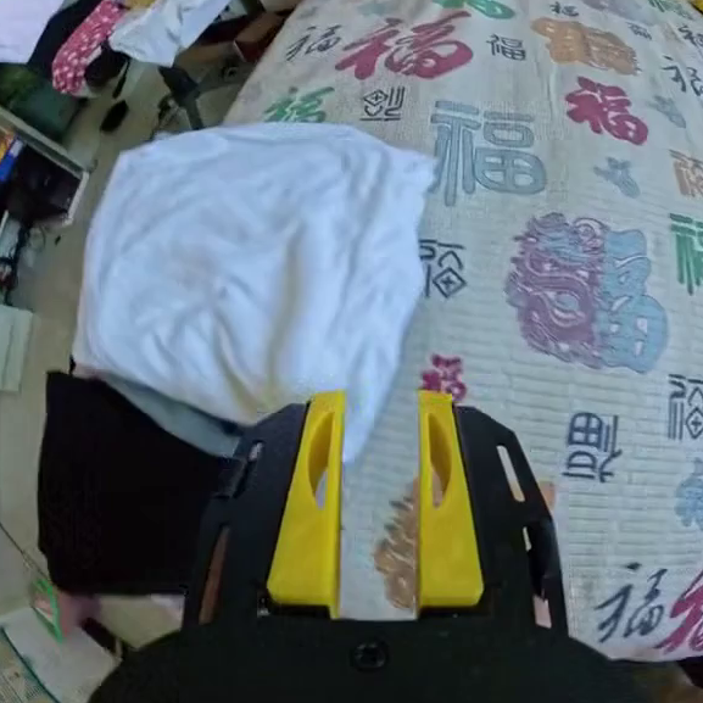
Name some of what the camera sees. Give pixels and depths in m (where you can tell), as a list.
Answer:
- quilt (642, 252): 0.279 m
- white short sleeve (252, 263)

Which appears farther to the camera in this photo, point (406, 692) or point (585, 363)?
point (585, 363)

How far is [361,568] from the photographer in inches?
11.87

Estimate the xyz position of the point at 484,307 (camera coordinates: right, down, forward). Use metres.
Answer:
(0.127, -0.044, 0.314)

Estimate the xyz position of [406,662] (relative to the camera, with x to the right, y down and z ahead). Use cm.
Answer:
(0.8, 4.9, 4.0)

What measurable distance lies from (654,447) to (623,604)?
17.7 cm

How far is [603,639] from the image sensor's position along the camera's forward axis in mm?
218

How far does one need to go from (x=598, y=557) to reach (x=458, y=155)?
18.22 inches

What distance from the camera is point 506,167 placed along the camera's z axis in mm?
335

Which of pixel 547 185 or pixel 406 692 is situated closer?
pixel 406 692

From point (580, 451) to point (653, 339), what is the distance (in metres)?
0.14

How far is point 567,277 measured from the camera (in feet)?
0.98

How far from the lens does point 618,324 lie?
10.90 inches

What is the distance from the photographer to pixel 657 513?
235 millimetres

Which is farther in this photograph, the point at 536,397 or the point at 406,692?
the point at 536,397

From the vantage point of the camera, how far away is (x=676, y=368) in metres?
0.25

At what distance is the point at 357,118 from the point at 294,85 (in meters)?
0.14

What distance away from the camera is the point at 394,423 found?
319mm
